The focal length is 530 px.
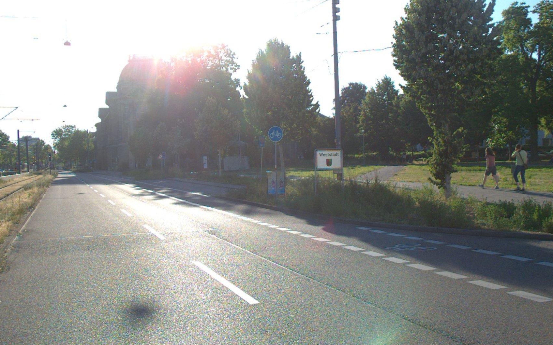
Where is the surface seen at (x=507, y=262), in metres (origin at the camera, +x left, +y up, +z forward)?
(-3.68, -1.37, 8.40)

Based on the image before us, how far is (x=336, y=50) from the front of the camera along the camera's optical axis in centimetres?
3385

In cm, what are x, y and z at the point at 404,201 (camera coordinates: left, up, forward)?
(-434, -93, 1782)

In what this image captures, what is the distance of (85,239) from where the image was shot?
11.6m

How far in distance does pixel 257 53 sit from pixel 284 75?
2.30 m

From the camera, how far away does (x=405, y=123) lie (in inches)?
2718

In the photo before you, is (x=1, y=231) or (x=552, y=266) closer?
(x=552, y=266)

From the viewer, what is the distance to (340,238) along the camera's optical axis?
11658 mm

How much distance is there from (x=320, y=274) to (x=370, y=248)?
259 cm

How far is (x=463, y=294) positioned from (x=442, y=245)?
4.05 m

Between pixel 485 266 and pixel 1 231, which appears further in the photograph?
pixel 1 231

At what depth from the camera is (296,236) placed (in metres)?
11.9

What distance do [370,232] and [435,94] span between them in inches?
224

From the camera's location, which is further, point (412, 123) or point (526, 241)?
point (412, 123)

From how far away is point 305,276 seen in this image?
7.65 meters

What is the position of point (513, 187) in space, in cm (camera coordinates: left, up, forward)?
(-971, -58, 2156)

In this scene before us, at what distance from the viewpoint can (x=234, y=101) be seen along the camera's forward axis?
76.5 m

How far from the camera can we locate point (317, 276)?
294 inches

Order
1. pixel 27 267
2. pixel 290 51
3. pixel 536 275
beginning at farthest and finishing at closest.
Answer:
1. pixel 290 51
2. pixel 27 267
3. pixel 536 275

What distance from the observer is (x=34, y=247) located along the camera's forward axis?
1081 centimetres

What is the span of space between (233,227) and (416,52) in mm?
7719

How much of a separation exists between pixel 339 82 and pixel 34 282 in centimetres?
2851

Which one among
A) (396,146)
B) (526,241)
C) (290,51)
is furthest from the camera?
(396,146)
